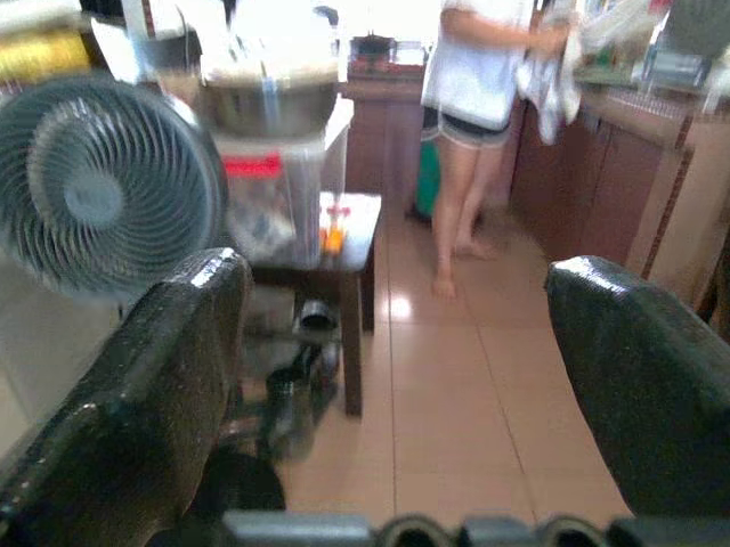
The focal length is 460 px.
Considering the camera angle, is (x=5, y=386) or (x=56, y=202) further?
(x=5, y=386)

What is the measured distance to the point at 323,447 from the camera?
3.407 feet

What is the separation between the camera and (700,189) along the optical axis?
1044 millimetres

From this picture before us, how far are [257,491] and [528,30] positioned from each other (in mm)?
1252

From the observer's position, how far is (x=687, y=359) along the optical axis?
0.063 metres

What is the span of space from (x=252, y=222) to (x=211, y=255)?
2.470 ft

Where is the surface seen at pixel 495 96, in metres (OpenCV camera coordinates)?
(0.367, -0.489, 1.312)

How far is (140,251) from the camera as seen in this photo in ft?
1.634

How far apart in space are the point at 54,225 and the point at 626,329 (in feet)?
1.851

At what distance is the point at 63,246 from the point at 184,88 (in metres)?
0.437

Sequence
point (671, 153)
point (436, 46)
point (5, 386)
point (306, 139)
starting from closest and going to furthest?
point (5, 386) → point (306, 139) → point (671, 153) → point (436, 46)

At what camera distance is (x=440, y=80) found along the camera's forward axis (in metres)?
1.348

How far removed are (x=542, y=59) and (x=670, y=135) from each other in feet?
1.213

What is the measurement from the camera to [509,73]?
1.283 m

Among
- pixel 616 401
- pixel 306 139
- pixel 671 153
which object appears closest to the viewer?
pixel 616 401

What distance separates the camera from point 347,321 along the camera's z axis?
98.4 centimetres

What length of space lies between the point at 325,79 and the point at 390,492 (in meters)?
0.800

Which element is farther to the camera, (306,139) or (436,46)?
(436,46)

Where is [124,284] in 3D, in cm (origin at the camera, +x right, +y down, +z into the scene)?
(-26.6, 1.8, 50.7)

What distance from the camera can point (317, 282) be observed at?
91.9 cm

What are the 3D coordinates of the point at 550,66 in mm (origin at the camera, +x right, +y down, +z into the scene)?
(482, -529, 1208)

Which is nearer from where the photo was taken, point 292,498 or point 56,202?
point 56,202

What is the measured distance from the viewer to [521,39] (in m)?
1.180
